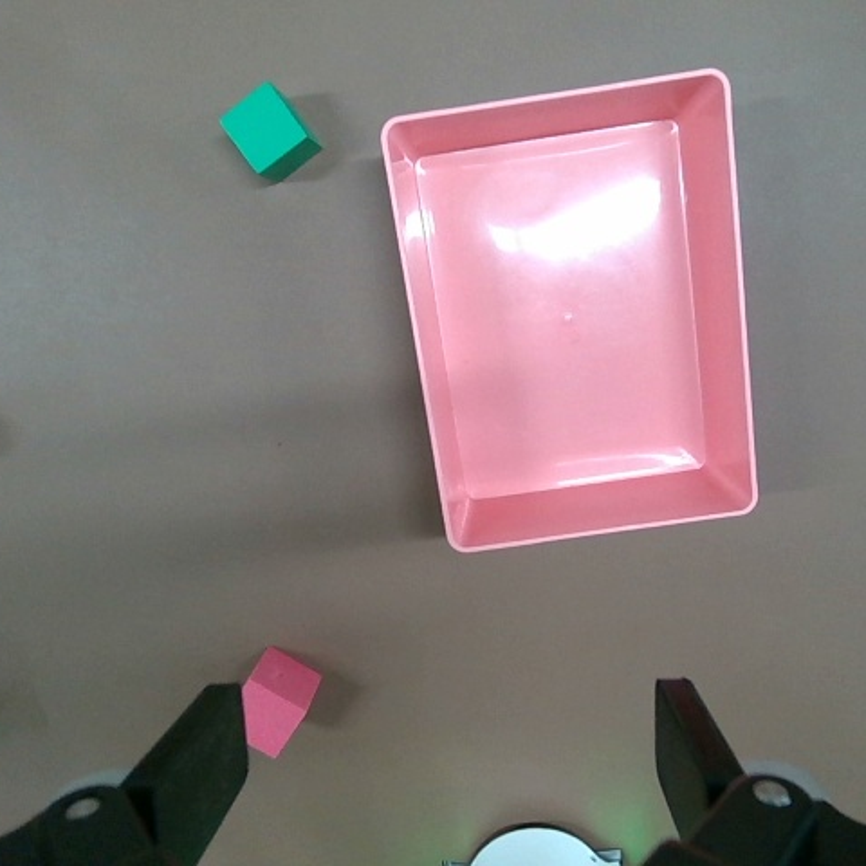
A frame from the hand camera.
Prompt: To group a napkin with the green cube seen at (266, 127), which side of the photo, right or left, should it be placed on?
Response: Left

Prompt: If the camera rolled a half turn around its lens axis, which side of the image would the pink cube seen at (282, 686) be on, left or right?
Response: Right

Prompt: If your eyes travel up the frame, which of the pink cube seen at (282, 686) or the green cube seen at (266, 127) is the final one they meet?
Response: The green cube

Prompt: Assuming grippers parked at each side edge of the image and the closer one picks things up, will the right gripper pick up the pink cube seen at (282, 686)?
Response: No

